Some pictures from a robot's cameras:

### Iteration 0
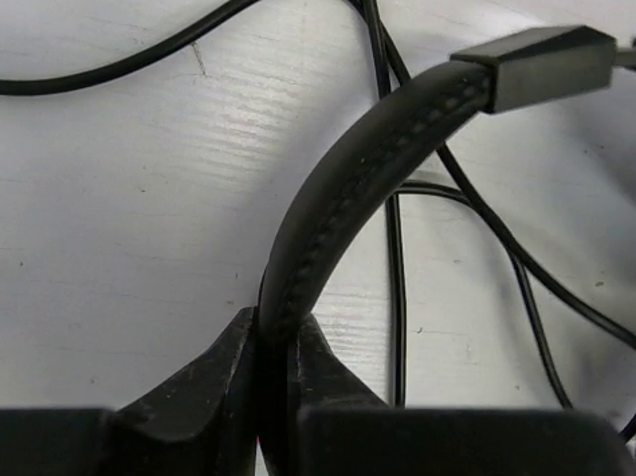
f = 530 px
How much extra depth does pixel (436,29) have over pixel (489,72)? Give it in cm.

3.7


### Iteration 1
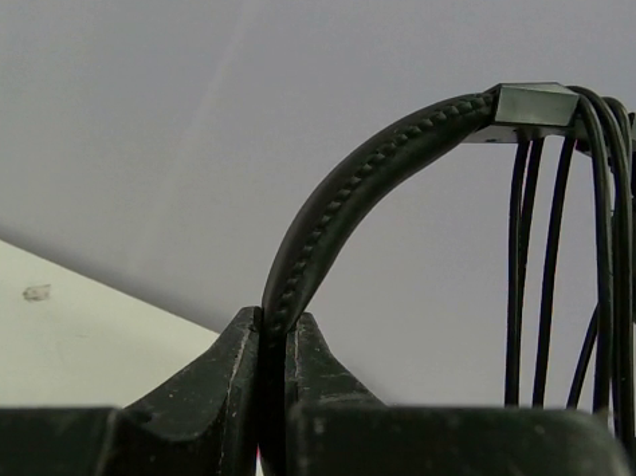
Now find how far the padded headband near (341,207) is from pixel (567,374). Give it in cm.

64.8

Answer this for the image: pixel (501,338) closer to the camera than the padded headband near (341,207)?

No.

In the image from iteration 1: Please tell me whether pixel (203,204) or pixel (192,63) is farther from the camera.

pixel (203,204)

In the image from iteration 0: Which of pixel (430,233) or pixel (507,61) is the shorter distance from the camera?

pixel (507,61)

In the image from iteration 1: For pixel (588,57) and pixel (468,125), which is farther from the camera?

pixel (588,57)

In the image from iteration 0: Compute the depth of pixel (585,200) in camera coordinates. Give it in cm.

17.1

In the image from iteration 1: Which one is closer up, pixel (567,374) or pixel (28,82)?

pixel (28,82)

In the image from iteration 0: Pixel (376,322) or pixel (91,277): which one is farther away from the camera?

pixel (376,322)

